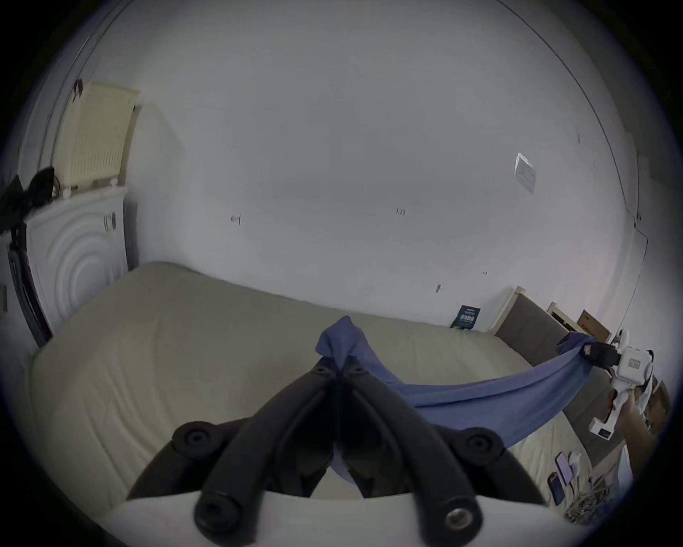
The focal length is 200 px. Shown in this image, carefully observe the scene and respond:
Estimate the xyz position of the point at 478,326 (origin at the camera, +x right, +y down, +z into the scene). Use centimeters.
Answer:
(85.9, 33.0, 105.7)

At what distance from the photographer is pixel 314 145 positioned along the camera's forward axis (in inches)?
25.46

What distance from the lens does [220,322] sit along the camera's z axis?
0.553m

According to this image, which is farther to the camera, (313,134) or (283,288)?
(283,288)

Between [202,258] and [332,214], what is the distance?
2.051 feet

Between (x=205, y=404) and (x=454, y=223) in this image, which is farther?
(x=454, y=223)

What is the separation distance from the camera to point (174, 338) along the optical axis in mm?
415

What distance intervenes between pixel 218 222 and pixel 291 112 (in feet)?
1.752

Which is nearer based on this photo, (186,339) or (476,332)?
(186,339)

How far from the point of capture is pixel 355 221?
0.773 metres

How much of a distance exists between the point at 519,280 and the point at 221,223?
1646 millimetres

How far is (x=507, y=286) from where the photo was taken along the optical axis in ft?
3.124

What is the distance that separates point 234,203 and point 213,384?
2.156ft

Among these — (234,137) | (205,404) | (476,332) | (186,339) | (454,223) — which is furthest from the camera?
(476,332)

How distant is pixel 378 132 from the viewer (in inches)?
25.09

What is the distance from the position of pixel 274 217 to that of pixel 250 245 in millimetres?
162

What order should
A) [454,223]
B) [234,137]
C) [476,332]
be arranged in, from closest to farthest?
1. [234,137]
2. [454,223]
3. [476,332]

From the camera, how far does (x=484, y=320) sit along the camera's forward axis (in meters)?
1.041

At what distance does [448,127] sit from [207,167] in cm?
101.8

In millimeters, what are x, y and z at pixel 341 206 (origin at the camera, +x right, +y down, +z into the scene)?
(-1, -263, 747)

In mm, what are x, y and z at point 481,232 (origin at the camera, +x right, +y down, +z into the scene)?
(679, -202, 814)

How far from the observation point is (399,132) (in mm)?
637

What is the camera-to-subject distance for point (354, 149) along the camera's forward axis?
0.662 metres
